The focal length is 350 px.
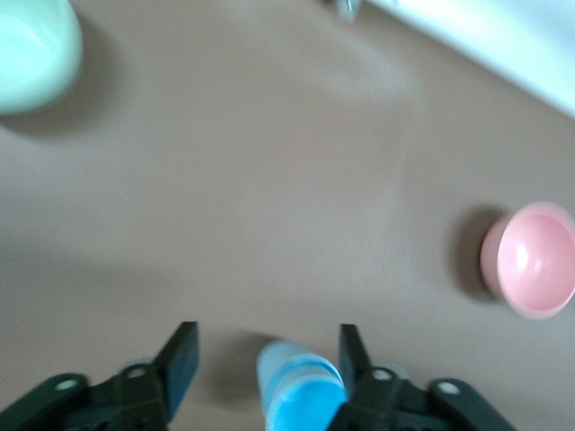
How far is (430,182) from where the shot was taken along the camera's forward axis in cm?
44.5

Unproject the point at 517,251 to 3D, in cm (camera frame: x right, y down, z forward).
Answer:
(30.5, 4.4, 46.2)

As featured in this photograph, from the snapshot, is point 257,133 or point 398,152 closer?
point 257,133

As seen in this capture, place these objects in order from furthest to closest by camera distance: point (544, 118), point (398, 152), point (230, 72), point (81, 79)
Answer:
point (544, 118) > point (398, 152) > point (230, 72) > point (81, 79)

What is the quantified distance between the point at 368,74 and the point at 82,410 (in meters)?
0.43

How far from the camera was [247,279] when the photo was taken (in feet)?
1.25

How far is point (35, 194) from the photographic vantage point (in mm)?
328

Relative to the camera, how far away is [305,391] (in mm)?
279

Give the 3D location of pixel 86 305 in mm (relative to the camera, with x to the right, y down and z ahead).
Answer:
(-200, 85, 339)

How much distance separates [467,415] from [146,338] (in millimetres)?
332

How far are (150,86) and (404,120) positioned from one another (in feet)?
0.98

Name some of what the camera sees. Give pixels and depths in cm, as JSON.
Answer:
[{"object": "stacked cups", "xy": [300, 391], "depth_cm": 27.9}]

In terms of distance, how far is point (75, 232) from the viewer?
337 mm

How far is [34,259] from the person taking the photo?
12.90 inches

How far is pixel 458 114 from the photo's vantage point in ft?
1.51

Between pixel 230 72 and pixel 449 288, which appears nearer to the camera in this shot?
pixel 230 72

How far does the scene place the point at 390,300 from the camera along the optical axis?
0.43 metres

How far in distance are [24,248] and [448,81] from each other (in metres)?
0.52
